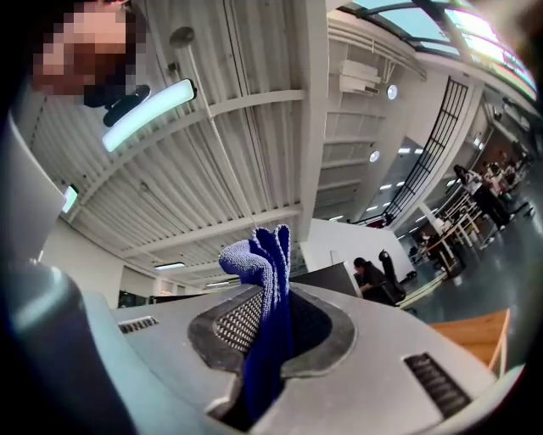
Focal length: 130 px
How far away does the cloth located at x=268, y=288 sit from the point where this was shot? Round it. 9 cm
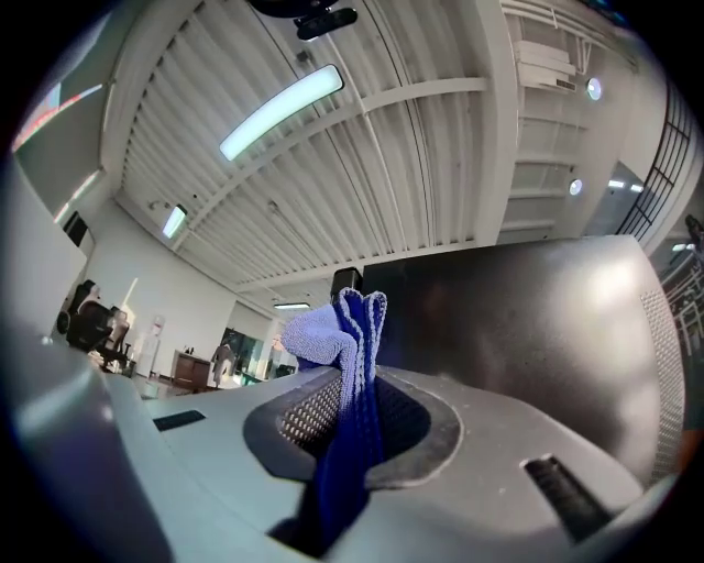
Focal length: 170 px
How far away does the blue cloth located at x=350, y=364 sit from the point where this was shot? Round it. 9 cm
